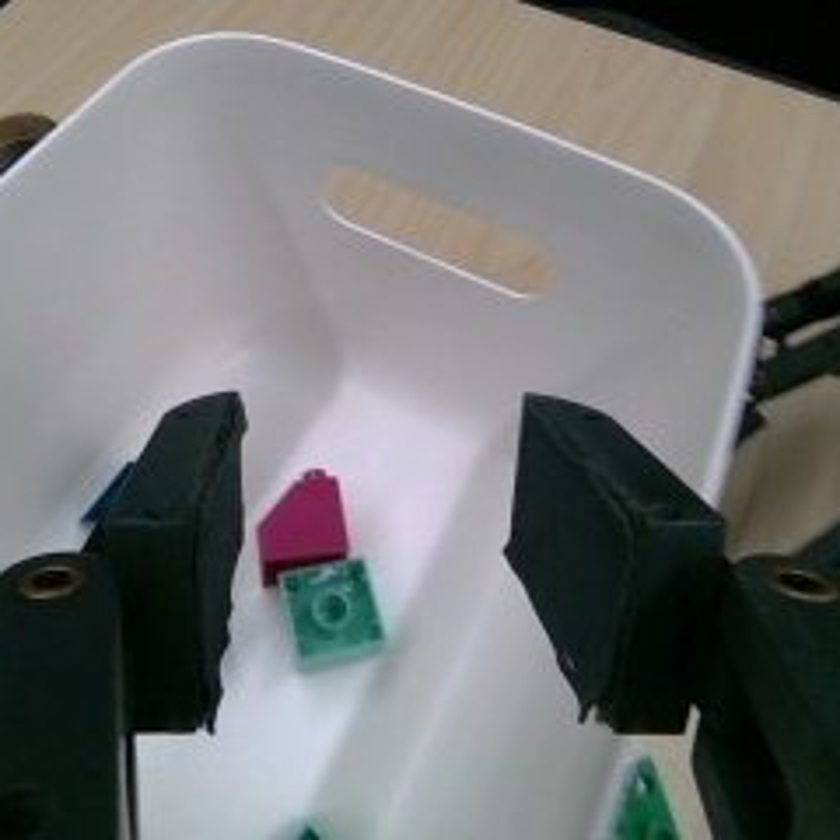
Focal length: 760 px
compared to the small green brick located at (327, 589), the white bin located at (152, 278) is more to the left in this shot.
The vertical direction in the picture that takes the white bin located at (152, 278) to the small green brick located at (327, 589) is down.
